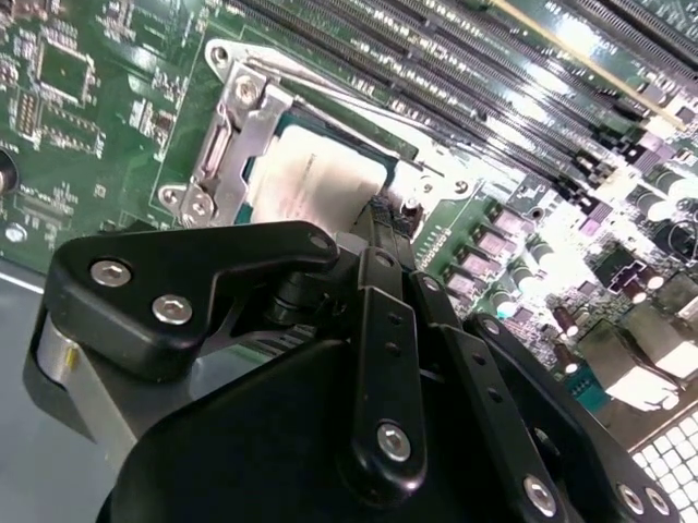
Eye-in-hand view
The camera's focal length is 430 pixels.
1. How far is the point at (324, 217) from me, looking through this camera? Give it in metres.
About 0.16 metres
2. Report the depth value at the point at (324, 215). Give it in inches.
About 6 inches
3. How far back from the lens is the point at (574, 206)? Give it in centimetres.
About 16 centimetres
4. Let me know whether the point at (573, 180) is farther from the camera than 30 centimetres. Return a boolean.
False
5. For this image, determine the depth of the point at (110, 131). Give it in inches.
About 6 inches
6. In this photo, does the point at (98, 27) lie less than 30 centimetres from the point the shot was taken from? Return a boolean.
True
